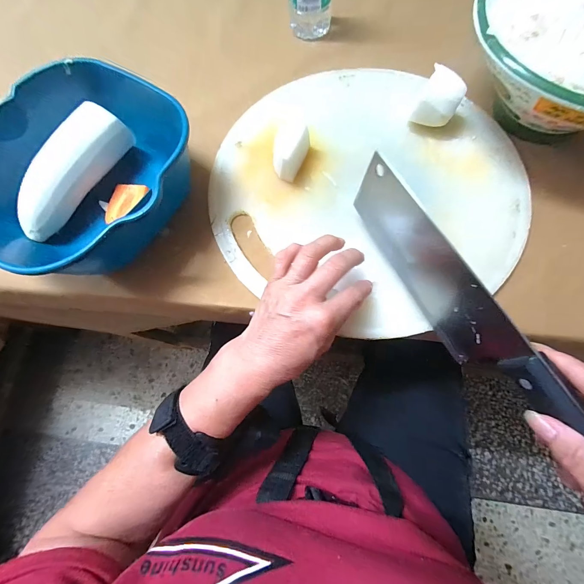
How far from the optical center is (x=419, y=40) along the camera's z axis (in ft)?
1.308

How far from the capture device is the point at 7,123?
0.295m

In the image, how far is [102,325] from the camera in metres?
0.762

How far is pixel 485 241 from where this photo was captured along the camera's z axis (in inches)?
11.56

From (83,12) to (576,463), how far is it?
77.7 centimetres

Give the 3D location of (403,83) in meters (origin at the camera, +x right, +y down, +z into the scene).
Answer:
(0.139, -0.259, 0.351)

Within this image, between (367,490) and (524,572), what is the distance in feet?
3.131

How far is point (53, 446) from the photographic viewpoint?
948 millimetres

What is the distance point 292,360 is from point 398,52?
45.9 cm

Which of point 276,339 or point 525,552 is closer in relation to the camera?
point 276,339

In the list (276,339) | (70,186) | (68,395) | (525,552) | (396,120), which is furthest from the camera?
(68,395)

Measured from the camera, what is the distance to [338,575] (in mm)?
168

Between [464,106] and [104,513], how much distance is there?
54.6cm

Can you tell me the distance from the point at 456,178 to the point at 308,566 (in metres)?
0.373

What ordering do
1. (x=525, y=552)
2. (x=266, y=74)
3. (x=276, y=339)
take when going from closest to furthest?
(x=276, y=339) → (x=266, y=74) → (x=525, y=552)

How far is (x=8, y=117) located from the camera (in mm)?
294

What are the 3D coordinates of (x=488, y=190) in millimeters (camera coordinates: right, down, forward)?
(216, -112, 310)

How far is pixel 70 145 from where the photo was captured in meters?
0.294

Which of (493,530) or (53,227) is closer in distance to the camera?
(53,227)

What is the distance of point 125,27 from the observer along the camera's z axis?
0.426 metres

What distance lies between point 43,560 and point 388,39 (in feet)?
2.143

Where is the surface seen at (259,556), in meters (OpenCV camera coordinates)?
(-0.020, 0.161, 0.172)

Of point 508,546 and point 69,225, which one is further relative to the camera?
point 508,546
